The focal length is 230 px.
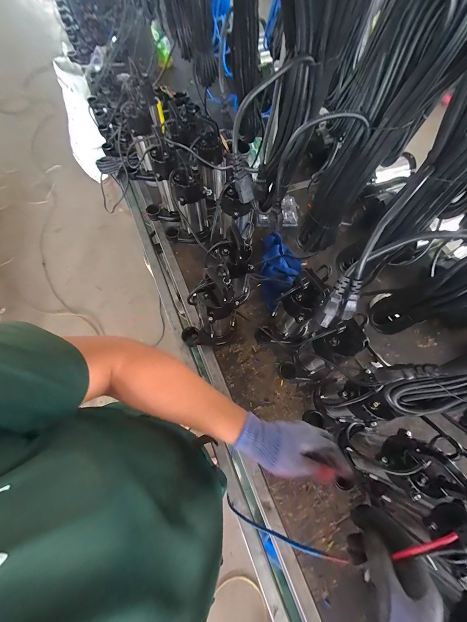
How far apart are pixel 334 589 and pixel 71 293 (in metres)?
2.066

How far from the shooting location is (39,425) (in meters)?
0.219

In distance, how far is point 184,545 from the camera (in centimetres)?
26.8

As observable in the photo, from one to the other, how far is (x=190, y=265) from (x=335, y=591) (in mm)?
969

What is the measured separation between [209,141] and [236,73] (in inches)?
9.94

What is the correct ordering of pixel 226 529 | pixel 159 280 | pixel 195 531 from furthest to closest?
pixel 226 529 > pixel 159 280 > pixel 195 531

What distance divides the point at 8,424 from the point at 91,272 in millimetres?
1896

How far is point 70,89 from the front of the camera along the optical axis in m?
1.421

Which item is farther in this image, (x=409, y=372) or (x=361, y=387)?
(x=361, y=387)

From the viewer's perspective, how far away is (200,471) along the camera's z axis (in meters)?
0.385

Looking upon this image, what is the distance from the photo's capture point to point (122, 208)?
5.962ft

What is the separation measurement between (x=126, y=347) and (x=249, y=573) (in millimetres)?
1369

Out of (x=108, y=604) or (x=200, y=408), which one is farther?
(x=200, y=408)

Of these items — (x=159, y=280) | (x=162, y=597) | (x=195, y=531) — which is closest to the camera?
(x=162, y=597)

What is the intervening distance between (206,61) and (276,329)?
0.810 meters

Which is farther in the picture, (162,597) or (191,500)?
(191,500)

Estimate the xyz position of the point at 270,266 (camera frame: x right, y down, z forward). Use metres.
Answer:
(0.133, -0.161, 0.826)

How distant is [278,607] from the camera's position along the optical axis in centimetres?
50.9

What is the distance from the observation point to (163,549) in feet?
0.794

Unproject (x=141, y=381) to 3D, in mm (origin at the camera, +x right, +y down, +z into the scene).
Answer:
(-134, 103, 334)

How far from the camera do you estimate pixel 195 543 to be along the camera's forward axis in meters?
0.284

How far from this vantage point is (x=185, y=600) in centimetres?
25.4

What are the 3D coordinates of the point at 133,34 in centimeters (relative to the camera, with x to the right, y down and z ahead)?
(-42.8, -118.1, 98.1)
